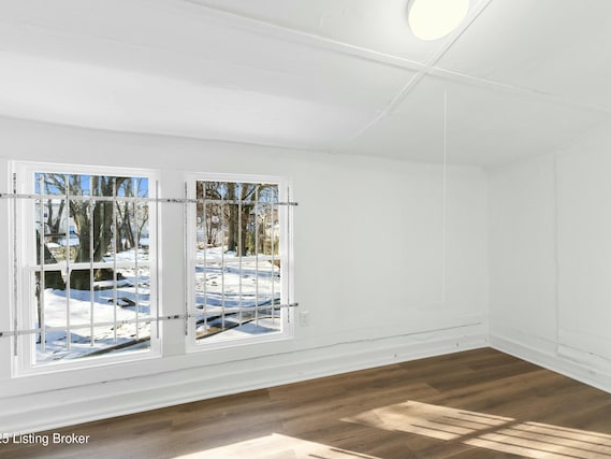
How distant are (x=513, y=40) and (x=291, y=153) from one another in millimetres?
1678

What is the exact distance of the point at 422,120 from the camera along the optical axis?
7.11 ft

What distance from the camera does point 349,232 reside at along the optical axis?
9.13 feet

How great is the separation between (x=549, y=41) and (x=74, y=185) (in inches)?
122

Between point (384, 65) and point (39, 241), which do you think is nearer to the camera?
point (384, 65)

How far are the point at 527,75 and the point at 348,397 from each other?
8.39ft

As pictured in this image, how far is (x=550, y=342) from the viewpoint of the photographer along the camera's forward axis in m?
2.75

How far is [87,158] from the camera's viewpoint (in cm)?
206

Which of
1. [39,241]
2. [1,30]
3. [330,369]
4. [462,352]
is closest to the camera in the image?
[1,30]

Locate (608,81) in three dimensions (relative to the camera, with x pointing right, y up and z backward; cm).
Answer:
(199, 97, -182)

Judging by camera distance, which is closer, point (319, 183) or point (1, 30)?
point (1, 30)

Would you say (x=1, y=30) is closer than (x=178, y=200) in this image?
Yes

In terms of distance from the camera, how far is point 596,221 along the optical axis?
242 cm

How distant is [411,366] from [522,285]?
150 cm

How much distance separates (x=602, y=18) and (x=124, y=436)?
11.7 feet

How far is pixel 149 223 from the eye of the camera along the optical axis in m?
2.28

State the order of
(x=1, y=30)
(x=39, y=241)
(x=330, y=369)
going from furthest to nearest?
(x=330, y=369)
(x=39, y=241)
(x=1, y=30)

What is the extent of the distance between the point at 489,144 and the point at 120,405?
3.73m

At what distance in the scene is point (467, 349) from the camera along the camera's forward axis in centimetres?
318

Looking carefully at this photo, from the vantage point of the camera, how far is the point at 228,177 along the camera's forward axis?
245 centimetres

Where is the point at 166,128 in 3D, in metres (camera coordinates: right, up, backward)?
(-1.00, 0.73, -2.09)

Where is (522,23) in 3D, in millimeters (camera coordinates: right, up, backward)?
(1052, 1000, -1356)

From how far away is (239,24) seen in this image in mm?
1249
